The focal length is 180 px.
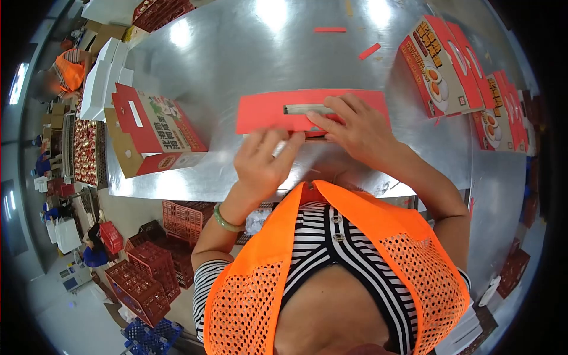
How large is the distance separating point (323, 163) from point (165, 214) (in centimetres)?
135.5

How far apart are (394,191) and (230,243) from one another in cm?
49.7

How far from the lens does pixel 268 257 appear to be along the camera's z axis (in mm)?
206

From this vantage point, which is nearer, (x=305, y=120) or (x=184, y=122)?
(x=305, y=120)

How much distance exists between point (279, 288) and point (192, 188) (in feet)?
1.790

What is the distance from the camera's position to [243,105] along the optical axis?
1.074 feet

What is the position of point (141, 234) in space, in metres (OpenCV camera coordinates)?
(-1.255, 0.570, 1.325)

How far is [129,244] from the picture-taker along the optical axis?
46.43 inches

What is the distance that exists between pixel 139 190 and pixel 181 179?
0.937 feet

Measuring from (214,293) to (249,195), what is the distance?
0.522ft

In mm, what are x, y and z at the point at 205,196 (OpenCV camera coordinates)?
(-242, 77, 618)

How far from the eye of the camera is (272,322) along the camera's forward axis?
0.463ft

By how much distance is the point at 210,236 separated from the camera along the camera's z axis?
0.330m

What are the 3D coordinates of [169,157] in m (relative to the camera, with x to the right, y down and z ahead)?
(-0.278, -0.048, 0.425)

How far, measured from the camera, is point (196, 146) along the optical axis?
1.768 ft

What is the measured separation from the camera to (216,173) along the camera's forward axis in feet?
1.953

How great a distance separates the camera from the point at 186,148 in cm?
48.8

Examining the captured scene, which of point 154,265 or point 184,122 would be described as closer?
point 184,122

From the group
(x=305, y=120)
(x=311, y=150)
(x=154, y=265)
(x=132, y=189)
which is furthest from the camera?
(x=154, y=265)

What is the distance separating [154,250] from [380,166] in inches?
55.58

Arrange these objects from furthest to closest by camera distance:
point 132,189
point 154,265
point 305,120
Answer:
point 154,265 → point 132,189 → point 305,120

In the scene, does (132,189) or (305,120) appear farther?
(132,189)

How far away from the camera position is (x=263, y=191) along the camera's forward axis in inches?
10.94
